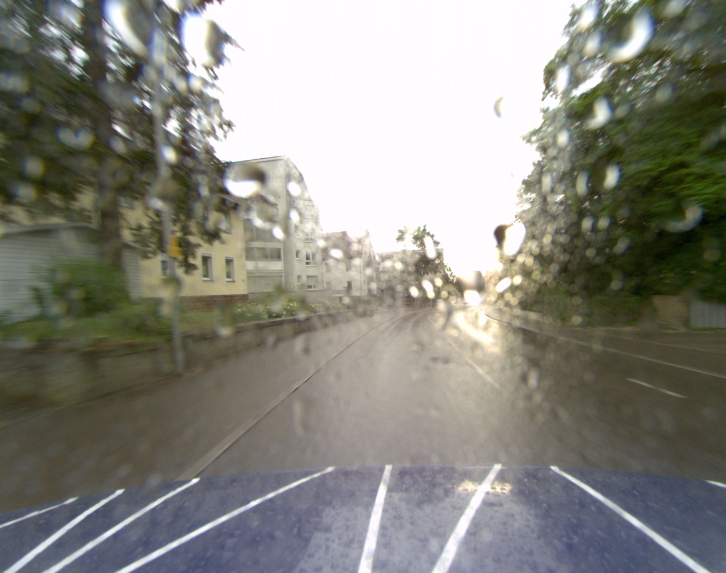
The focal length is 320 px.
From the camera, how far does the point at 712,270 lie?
9.44 m

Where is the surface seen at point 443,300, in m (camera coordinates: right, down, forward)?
(18.47, 3.17, 71.43)

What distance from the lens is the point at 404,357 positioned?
359 inches

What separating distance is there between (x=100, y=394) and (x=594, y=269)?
17635mm

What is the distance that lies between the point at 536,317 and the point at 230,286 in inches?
722

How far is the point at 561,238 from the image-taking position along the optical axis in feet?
56.9

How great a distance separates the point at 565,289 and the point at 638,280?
2.80 metres

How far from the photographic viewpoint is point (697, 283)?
10.1 m

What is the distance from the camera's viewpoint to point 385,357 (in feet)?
29.9

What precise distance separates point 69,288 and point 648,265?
1737cm

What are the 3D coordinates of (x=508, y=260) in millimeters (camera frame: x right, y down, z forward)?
(18244, -3185, 38834)

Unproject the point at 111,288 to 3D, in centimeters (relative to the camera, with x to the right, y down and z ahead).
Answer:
(-481, 6, 667)

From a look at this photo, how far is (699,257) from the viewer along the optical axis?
10381 mm

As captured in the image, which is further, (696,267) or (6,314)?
(696,267)

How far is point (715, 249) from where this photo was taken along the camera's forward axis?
9.68 metres

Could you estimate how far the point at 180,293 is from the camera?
1633 cm

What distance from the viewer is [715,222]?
10.8m

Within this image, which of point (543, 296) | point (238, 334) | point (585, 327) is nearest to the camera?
point (238, 334)

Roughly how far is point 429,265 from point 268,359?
48.9 meters

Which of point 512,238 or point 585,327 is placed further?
point 512,238

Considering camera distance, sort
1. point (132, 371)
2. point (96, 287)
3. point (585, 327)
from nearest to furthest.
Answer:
point (132, 371) < point (96, 287) < point (585, 327)

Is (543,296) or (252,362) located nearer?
(252,362)

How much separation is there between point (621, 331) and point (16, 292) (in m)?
17.4
